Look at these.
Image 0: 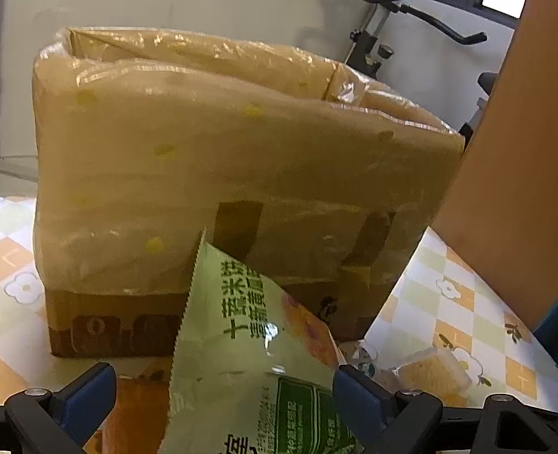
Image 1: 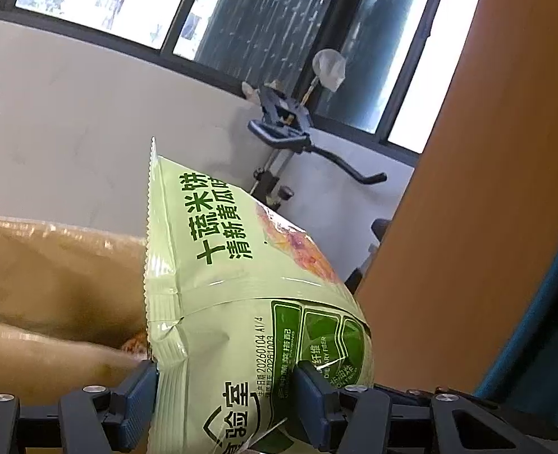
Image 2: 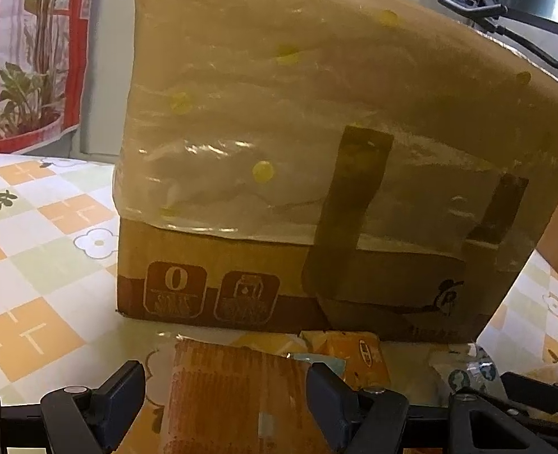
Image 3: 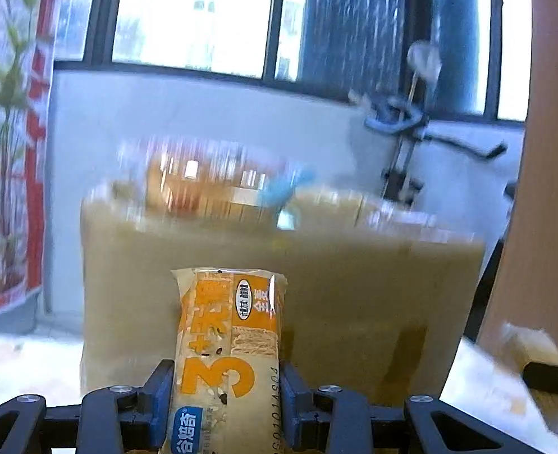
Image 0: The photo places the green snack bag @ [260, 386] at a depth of 169 millimetres.
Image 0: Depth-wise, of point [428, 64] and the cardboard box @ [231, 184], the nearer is the cardboard box @ [231, 184].
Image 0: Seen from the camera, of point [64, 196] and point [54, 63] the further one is point [64, 196].
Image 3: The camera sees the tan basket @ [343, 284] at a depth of 266 millimetres.
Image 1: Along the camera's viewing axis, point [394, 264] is 706 millimetres out.
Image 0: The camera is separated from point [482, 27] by 1198 millimetres.
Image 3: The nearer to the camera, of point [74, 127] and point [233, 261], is point [233, 261].
